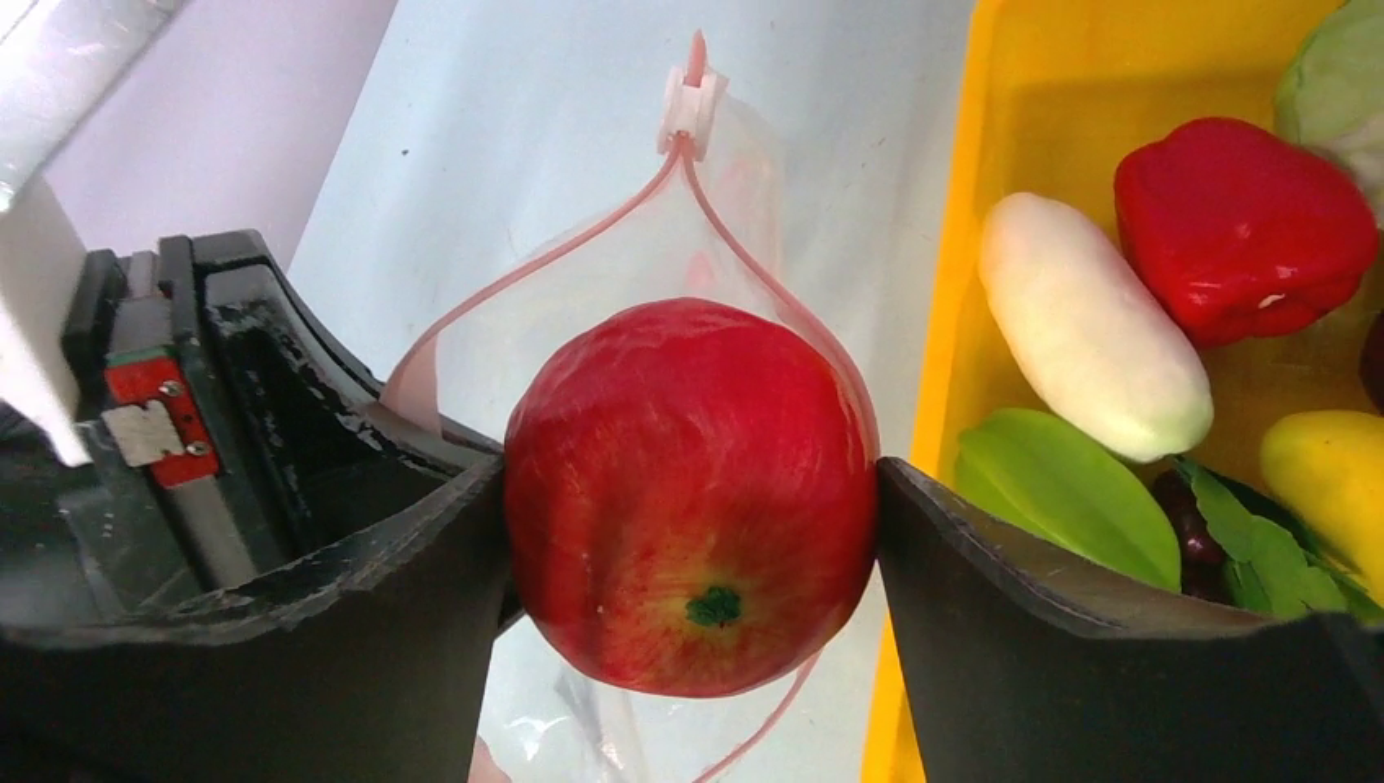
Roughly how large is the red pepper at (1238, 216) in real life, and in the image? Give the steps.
Actual span ≈ 9.4 cm
Opposite edges: (1183, 126), (1306, 326)
Span in pixels = √((1306 - 1183)² + (326 - 126)²) = 235 px
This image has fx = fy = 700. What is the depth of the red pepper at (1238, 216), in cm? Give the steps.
Distance = focal length · actual span / span in pixels = 700 · 9.4 / 235 = 28.0 cm
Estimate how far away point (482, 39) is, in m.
0.565
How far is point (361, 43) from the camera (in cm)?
64.0
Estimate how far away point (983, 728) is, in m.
0.092
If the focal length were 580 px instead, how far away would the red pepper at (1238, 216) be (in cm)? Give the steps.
Distance = focal length · actual span / span in pixels = 580 · 9.4 / 235 = 23.2 cm
